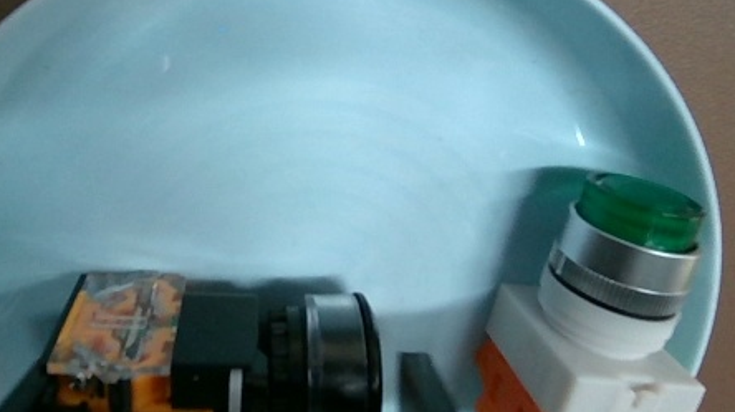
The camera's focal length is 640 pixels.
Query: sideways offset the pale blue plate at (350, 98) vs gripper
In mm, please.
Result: 26 millimeters to the right
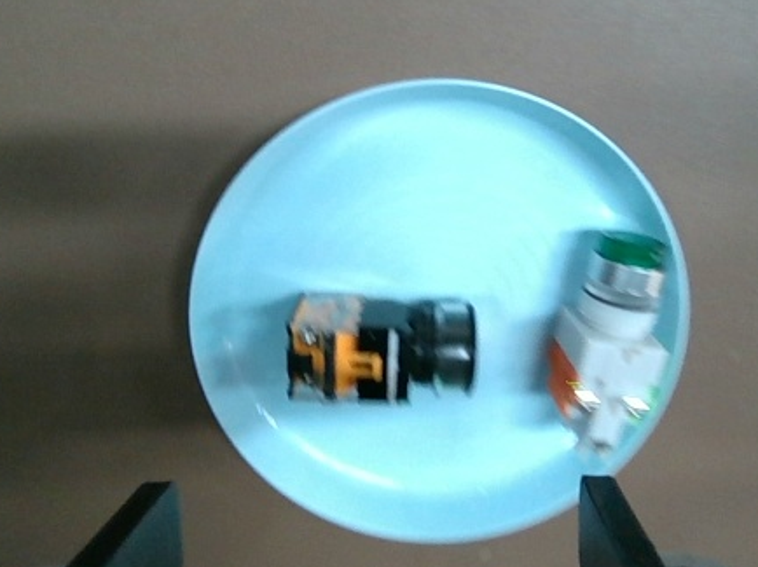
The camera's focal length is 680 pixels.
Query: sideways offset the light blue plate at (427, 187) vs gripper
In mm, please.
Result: 10 millimeters to the right
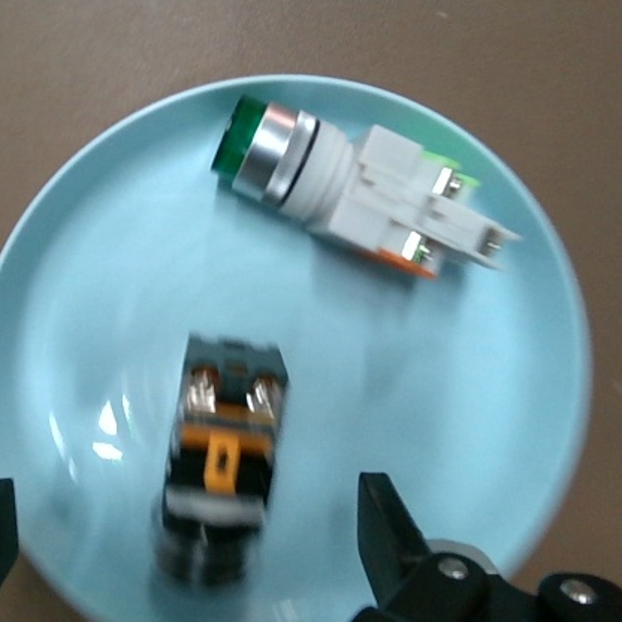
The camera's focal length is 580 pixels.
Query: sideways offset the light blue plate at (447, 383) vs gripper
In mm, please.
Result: 83 millimeters to the right
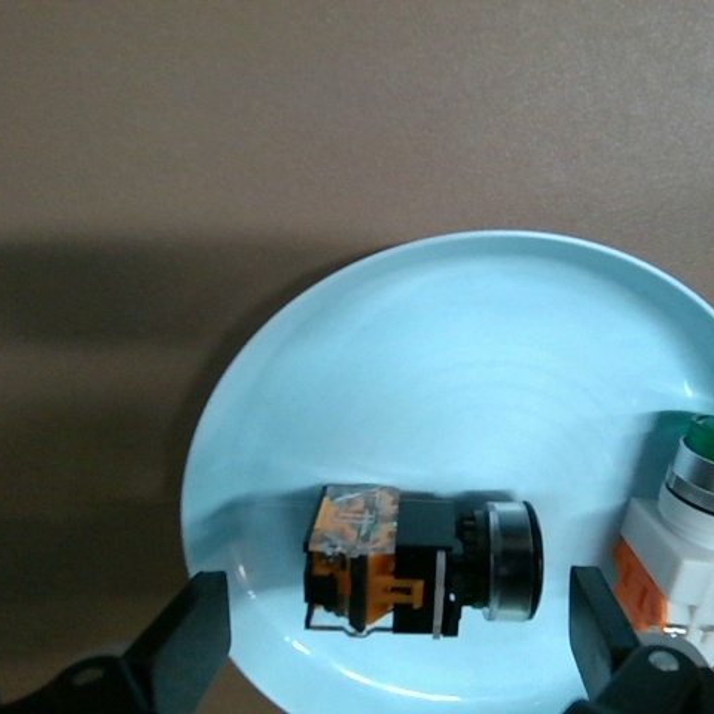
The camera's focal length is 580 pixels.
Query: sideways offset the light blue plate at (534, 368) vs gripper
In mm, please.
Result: 40 millimeters to the right
